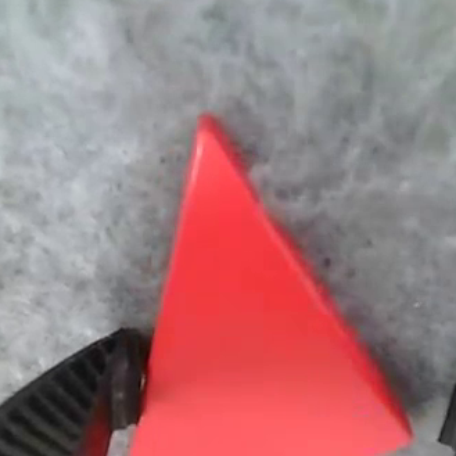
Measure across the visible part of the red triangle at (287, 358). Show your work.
Real span ~ 4.1 cm
Endpoints: (156, 331), (383, 379)
Span in the image = sqrt((383 - 156)**2 + (379 - 331)**2) = 232 px
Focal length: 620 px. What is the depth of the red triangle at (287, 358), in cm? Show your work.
Distance = focal length * real span / span in the image = 620 * 4.1 / 232 = 11.0 cm
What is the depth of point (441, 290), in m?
0.105
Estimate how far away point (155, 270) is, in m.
0.106
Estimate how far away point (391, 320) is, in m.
0.109
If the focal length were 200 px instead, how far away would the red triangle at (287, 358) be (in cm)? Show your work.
Distance = focal length * real span / span in the image = 200 * 4.1 / 232 = 3.5 cm
